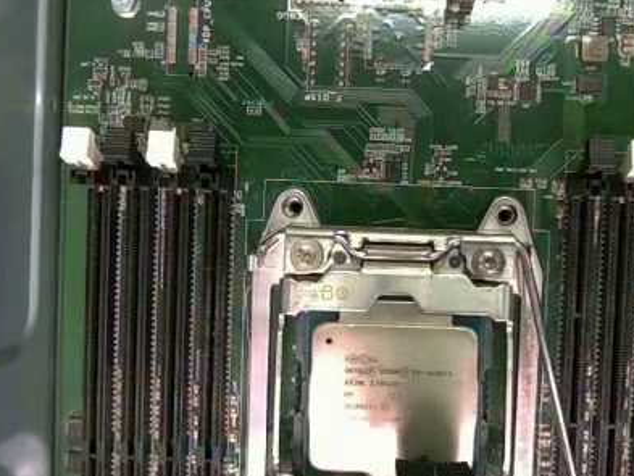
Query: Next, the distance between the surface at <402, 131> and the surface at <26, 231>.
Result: About 9.9 cm.
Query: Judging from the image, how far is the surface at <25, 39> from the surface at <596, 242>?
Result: About 15.3 cm.
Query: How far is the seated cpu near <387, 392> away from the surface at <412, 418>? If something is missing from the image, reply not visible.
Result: About 0.9 cm.
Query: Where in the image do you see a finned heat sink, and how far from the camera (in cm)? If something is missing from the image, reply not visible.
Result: not visible
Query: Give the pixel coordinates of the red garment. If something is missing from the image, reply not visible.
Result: not visible
